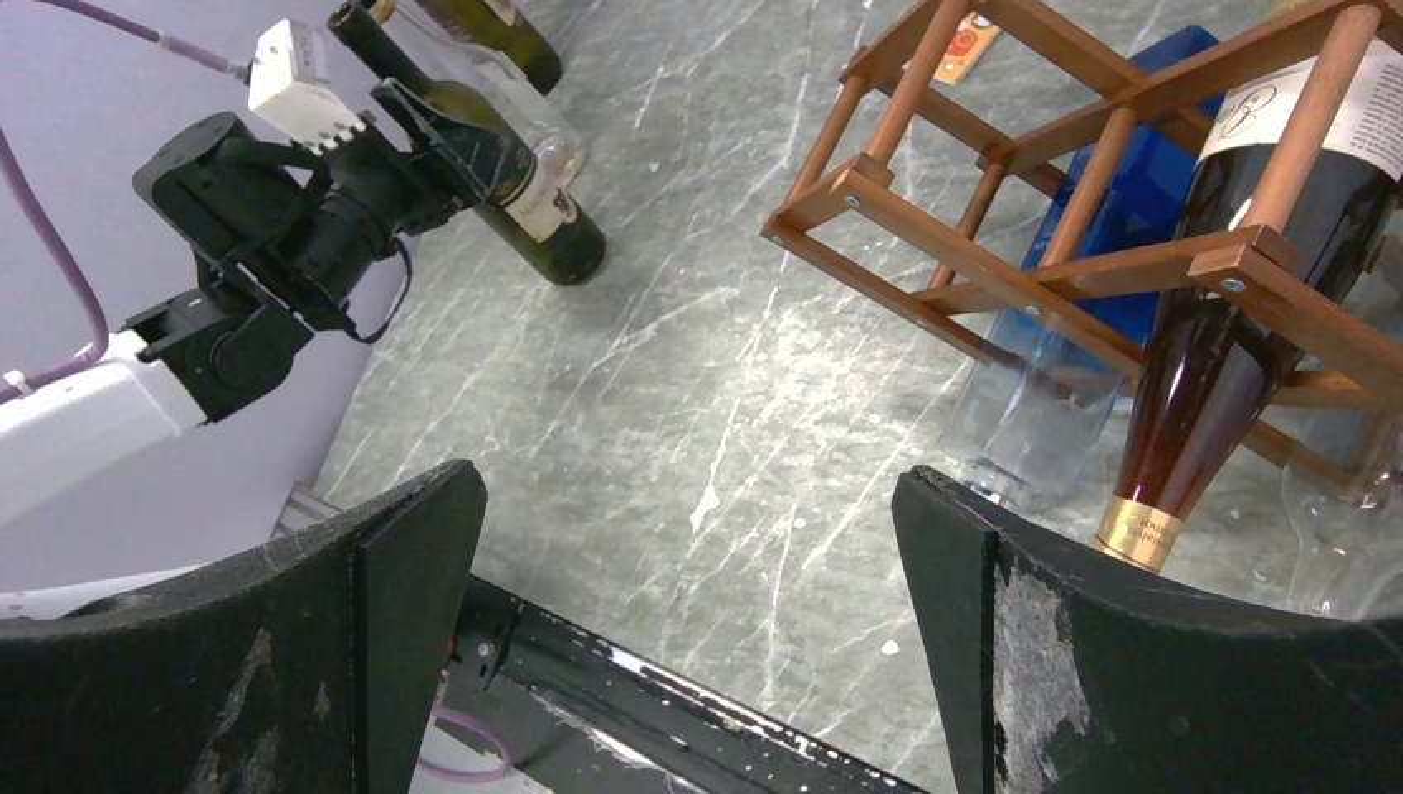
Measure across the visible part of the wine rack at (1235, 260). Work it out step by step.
Real size ≈ 23.4 cm
Opposite edges: (781, 205), (1292, 205)
Size in pixels = 1292 - 781 = 511 px
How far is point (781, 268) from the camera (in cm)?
60.9
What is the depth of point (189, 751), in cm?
6.8
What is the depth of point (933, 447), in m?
0.501
